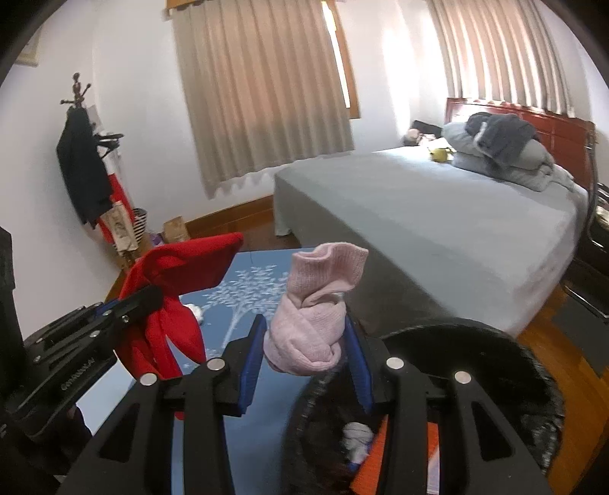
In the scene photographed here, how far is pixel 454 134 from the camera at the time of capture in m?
1.140

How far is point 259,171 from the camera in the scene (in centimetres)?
216.1

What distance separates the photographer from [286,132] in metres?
1.971

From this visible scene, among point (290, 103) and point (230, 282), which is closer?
point (230, 282)

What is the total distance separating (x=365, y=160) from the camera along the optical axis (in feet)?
5.032

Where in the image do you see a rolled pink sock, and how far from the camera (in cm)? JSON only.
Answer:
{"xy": [312, 326], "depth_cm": 10.7}

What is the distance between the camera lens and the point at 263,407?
9.78 inches

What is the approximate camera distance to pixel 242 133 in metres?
1.877

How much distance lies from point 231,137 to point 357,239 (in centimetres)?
171.8

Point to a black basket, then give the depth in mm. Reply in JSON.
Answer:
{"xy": [475, 342], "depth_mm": 249}

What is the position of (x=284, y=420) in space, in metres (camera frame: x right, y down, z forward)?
(-0.025, 0.191, 0.230)

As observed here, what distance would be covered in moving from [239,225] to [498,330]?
2275mm

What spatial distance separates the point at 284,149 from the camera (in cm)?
206.7

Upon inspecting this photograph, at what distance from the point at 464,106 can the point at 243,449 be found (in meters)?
2.983

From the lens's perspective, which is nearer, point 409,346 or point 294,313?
point 294,313

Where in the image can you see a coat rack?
(77, 93)

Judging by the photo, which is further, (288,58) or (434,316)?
(288,58)

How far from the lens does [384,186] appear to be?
997 millimetres

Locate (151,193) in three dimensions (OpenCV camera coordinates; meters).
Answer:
(-1.497, -0.641, 1.859)

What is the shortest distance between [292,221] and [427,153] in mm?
1258
